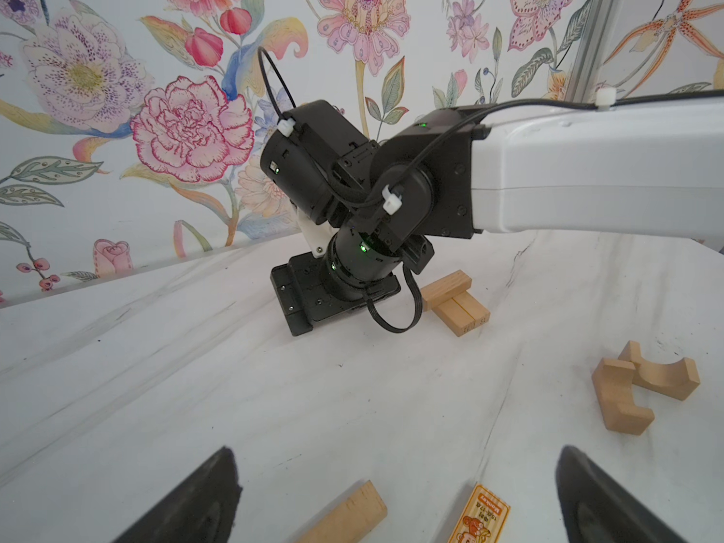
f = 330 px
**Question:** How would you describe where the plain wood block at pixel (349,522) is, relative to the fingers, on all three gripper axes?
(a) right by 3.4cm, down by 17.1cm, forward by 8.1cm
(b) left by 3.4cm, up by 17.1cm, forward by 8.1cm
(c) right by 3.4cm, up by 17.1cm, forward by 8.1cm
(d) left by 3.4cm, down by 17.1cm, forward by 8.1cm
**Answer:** d

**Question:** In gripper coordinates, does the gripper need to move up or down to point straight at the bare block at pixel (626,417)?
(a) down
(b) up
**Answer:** a

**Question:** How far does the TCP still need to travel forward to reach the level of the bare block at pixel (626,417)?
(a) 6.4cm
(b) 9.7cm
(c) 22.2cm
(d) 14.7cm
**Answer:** d

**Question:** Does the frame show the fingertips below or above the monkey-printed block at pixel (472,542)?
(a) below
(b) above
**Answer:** b

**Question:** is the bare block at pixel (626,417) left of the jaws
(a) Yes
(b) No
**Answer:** b

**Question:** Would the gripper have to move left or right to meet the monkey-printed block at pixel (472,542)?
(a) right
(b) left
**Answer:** a

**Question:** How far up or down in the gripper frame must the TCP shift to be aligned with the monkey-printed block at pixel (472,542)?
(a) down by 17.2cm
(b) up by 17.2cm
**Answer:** a

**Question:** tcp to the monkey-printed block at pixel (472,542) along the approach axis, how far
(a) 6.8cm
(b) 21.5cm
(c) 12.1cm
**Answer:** a

